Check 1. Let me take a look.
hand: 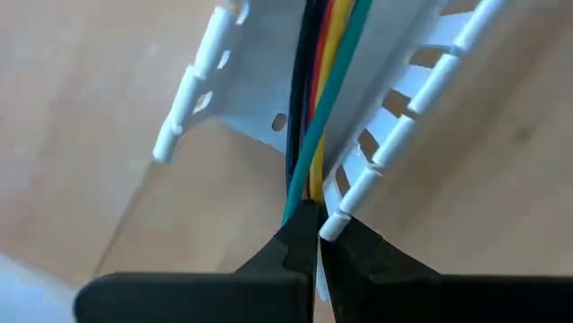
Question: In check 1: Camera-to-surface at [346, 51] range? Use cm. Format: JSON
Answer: {"value_cm": 8.9}

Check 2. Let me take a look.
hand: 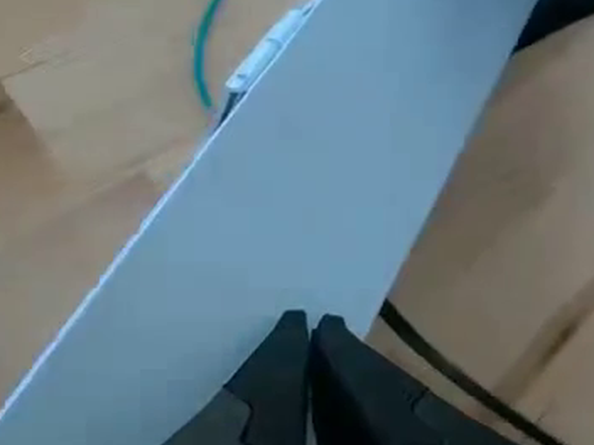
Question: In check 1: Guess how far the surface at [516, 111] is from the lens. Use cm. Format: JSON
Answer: {"value_cm": 11.3}

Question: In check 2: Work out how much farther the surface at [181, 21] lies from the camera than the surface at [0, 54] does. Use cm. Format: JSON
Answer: {"value_cm": 2.0}

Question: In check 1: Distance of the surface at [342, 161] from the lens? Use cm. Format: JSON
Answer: {"value_cm": 11.1}

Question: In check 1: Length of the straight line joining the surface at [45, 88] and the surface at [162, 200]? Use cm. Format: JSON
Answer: {"value_cm": 6.2}

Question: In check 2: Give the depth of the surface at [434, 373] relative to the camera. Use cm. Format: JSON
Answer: {"value_cm": 14.5}

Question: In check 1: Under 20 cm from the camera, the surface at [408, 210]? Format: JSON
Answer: {"value": true}

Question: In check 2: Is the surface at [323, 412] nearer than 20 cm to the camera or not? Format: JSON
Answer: {"value": true}

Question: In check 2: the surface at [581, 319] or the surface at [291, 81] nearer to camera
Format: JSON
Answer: {"value": "surface at [291, 81]"}

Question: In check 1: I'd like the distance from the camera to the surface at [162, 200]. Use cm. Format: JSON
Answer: {"value_cm": 12.6}

